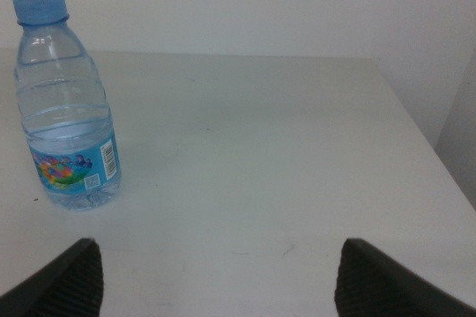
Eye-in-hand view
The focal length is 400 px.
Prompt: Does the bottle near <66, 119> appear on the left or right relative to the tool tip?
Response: Left.

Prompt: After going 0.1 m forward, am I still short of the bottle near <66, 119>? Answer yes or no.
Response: Yes.

